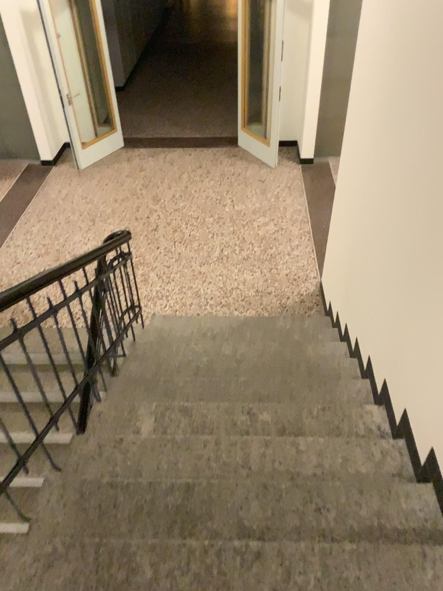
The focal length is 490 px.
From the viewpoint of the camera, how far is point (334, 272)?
13.5 ft

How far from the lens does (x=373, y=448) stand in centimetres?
228

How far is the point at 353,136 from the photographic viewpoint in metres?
3.37

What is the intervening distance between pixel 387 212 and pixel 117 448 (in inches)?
70.5

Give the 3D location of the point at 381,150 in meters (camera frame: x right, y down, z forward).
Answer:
(0.89, -0.77, 2.70)

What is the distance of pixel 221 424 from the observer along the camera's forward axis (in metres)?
2.45

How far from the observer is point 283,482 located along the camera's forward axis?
2.02 metres

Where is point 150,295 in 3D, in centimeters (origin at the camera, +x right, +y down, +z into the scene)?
(-66, 6, 456)

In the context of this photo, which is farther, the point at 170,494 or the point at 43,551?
the point at 170,494

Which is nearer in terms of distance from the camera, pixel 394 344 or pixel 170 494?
pixel 170 494

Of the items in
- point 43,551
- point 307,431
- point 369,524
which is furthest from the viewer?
point 307,431

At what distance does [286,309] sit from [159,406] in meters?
1.99

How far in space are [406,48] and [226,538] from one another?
7.36 feet

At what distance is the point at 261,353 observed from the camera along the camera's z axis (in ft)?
11.0

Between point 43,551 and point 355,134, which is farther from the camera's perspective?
point 355,134

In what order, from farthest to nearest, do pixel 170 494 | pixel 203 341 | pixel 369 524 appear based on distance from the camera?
pixel 203 341 > pixel 170 494 > pixel 369 524

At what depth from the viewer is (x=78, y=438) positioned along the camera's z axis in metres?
2.37

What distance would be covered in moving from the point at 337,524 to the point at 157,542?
65cm

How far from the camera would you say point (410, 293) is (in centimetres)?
222

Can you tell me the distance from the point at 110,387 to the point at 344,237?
2036mm

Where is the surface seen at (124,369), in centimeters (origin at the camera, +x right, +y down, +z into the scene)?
(-61, 51, 311)

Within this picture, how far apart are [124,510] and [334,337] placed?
7.43 feet

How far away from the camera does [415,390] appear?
2166mm
